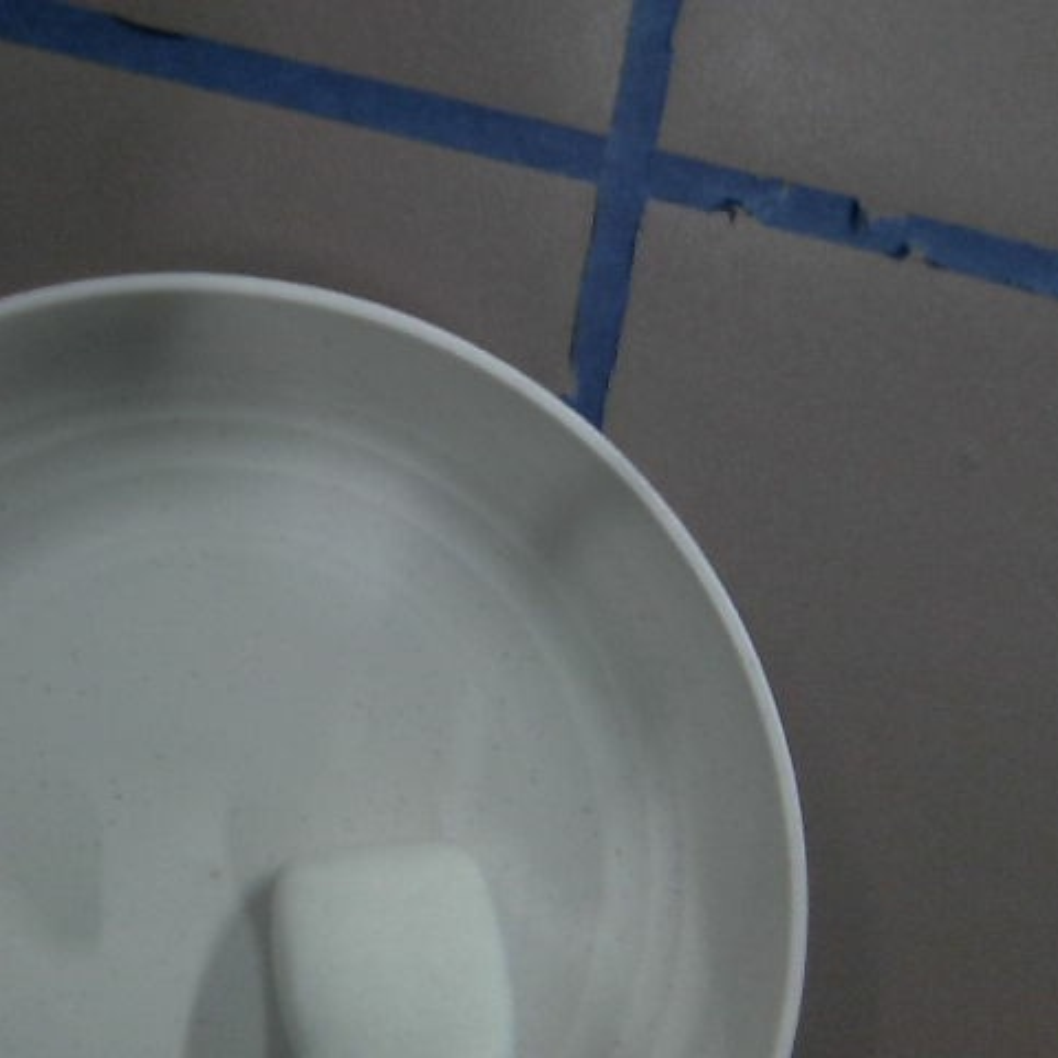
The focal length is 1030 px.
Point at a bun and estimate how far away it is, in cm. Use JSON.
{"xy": [386, 962], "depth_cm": 18.3}
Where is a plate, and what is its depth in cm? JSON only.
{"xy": [124, 640], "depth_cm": 18.8}
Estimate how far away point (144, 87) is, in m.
0.193
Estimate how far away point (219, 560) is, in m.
0.190
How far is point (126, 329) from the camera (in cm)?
17.3
